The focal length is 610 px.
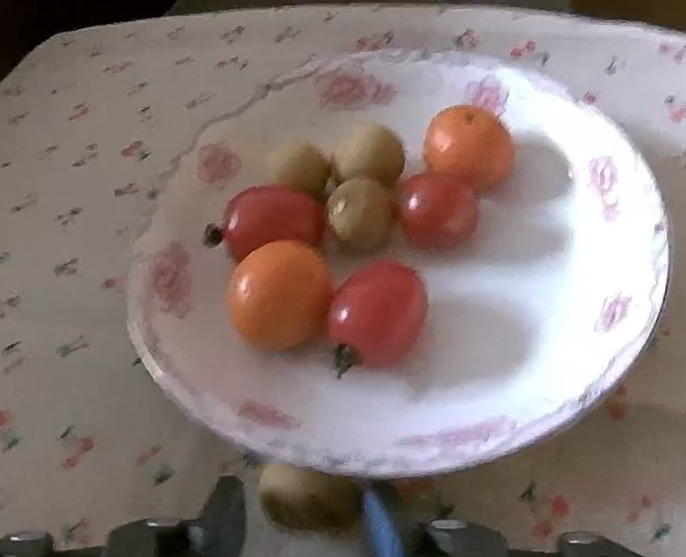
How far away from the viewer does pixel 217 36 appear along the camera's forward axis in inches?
13.93

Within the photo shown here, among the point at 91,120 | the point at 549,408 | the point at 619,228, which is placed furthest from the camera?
the point at 91,120

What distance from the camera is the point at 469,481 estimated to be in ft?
0.581

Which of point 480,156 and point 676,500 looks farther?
point 480,156

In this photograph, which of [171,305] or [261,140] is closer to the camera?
[171,305]

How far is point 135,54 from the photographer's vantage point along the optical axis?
1.182 feet

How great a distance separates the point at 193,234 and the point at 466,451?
0.435ft

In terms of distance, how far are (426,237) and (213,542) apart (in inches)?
5.38

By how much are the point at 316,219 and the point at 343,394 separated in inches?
2.44

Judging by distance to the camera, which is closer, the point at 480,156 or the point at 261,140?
the point at 480,156

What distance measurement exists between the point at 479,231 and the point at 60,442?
17.3 cm

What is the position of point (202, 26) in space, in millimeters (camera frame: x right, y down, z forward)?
(-86, -162, 364)

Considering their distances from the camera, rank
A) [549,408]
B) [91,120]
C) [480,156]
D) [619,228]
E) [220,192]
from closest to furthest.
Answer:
[549,408]
[619,228]
[480,156]
[220,192]
[91,120]

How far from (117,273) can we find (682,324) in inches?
8.74

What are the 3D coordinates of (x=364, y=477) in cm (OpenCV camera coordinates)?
(0.6, 5.0, 15.0)

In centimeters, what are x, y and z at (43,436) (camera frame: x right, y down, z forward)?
(-11.1, 5.7, 20.6)

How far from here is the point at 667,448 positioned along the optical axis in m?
0.172

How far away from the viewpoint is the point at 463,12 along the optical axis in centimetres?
32.0

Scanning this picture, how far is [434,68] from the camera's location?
0.256m

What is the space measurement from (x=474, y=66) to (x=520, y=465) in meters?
0.163

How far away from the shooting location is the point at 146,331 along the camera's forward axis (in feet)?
0.613

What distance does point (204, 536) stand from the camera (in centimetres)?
9.8

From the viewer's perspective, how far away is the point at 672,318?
0.653ft
